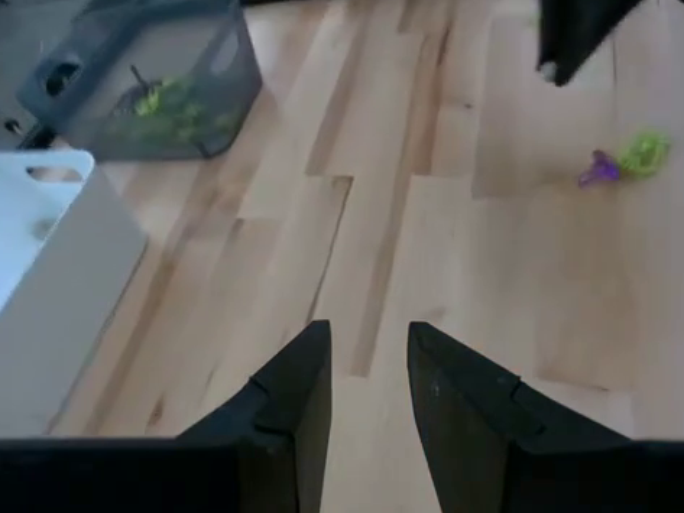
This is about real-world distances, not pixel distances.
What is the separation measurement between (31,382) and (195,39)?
1.321 feet

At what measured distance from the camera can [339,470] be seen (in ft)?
0.79

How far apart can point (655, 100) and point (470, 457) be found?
354 mm

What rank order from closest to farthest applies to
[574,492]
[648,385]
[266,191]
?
[574,492] < [648,385] < [266,191]

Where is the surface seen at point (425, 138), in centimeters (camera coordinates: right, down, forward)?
(6.4, -9.1, 36.4)

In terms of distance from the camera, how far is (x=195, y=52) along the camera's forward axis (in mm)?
526

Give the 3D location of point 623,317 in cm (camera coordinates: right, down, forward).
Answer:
(14.9, 3.2, 25.1)

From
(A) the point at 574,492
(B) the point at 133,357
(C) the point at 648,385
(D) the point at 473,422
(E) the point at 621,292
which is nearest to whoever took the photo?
(A) the point at 574,492

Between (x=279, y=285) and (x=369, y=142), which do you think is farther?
(x=369, y=142)

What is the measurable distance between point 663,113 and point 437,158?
151mm

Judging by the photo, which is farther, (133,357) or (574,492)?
(133,357)

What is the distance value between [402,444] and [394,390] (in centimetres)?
2.9

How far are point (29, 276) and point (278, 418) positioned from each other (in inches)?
10.82

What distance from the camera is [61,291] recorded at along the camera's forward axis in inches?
11.61

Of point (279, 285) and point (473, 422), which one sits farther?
point (279, 285)

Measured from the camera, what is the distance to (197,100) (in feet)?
1.23

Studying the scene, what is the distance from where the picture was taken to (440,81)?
1.308ft

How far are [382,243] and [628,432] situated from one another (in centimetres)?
17.1

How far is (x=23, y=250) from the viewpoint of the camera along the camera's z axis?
0.40m

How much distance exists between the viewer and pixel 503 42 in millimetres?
407

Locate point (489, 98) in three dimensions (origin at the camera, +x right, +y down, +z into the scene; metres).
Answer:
(0.116, -0.124, 0.372)

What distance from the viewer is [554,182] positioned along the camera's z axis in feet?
1.02

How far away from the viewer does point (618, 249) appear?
0.899ft
